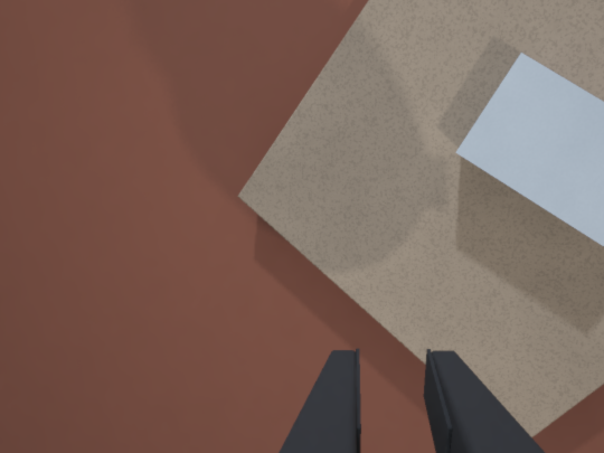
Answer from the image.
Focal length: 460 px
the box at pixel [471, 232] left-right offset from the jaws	0.037 m right.
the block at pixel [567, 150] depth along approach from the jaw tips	0.047 m.
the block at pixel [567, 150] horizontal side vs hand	Right.
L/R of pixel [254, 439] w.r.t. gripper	Left.
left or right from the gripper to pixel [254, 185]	Left.
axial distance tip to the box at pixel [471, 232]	0.074 m.
